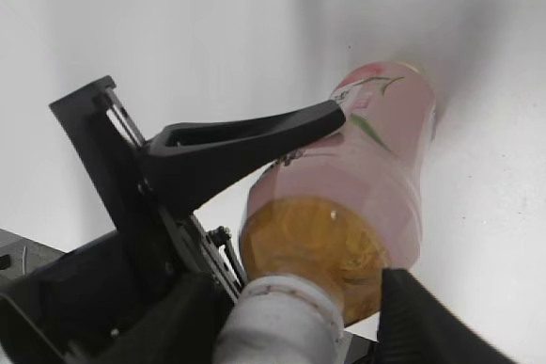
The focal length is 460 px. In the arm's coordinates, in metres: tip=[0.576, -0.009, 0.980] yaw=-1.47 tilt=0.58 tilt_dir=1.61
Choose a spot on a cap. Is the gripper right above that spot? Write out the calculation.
Cap: pixel (277, 343)
Going straight down, the gripper lands at: (298, 305)
Error right in the image: about 0.004 m
Error up in the image: about 0.001 m
Image right, in the arm's axes = (cos(yaw), sin(yaw)) = (cos(-1.47), sin(-1.47)) = (0.101, -0.995)
Image up, in the arm's axes = (-sin(yaw), cos(yaw)) = (0.995, 0.101)
Move = error right * image right + error up * image up = 0.004 * (0.101, -0.995) + 0.001 * (0.995, 0.101) = (0.001, -0.004) m
New position = tip + move = (0.576, -0.009) + (0.001, -0.004) = (0.577, -0.013) m
Length of the move = sqrt(0.001^2 + (-0.004)^2) = 0.004 m
Lined up (within 0.02 m)? 0.004 < 0.02, so yes
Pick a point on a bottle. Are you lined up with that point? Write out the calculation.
Bottle: pixel (366, 188)
Going straight down, the gripper lands at: (298, 305)
Error right in the image: about -0.001 m
Error up in the image: about 0.019 m
Image right, in the arm's axes = (cos(yaw), sin(yaw)) = (cos(-1.47), sin(-1.47)) = (0.101, -0.995)
Image up, in the arm's axes = (-sin(yaw), cos(yaw)) = (0.995, 0.101)
Move = error right * image right + error up * image up = -0.001 * (0.101, -0.995) + 0.019 * (0.995, 0.101) = (0.019, 0.003) m
New position = tip + move = (0.576, -0.009) + (0.019, 0.003) = (0.595, -0.006) m
Length of the move = sqrt(0.019^2 + 0.003^2) = 0.019 m
Lined up (within 0.02 m)? 0.019 < 0.02, so yes
